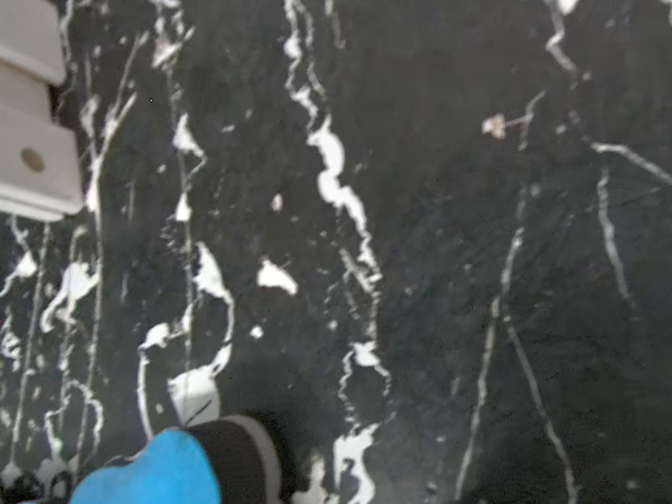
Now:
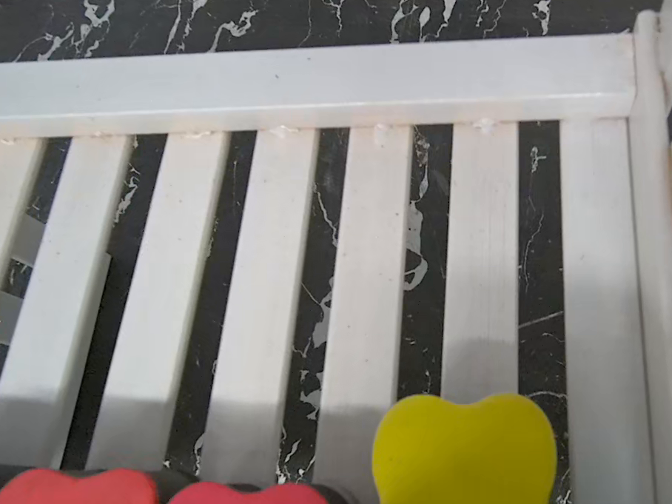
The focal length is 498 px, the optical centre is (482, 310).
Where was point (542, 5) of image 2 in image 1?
out of view
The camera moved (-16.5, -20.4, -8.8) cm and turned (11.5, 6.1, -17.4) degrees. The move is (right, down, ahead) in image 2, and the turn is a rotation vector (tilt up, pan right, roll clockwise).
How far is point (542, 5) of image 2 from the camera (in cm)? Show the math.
Match in image 1: out of view, so can't triangulate
Depth by eye ≈ 33.2 cm
